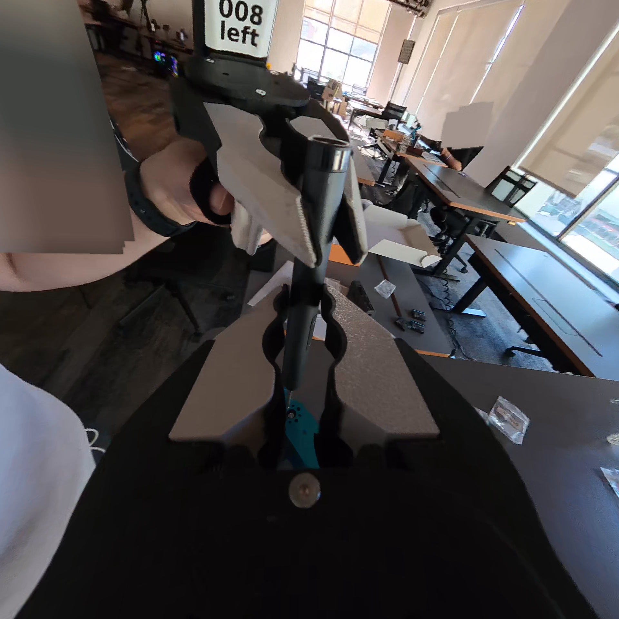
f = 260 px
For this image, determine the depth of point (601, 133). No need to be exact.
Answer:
3.0 m
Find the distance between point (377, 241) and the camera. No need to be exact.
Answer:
1.2 m
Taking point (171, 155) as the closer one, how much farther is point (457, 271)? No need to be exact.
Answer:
2.7 m
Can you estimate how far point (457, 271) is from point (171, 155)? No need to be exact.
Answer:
3.3 m
